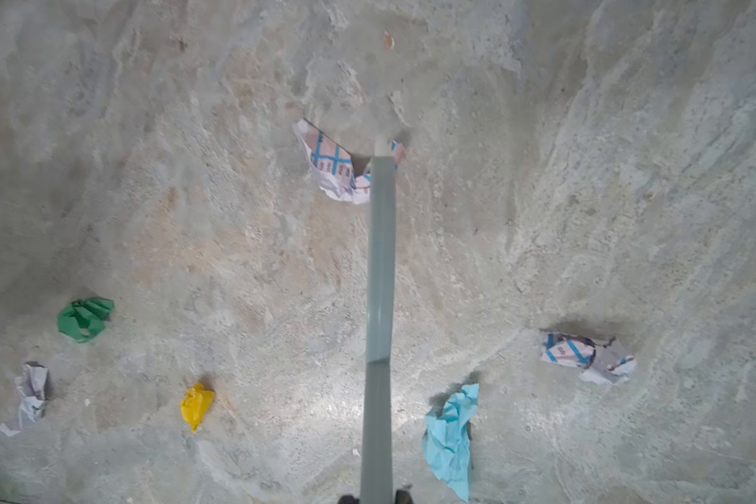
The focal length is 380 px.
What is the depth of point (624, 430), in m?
0.269
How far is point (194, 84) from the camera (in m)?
0.321
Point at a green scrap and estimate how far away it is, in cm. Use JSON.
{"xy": [84, 317], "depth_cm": 37.4}
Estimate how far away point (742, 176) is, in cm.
22.9
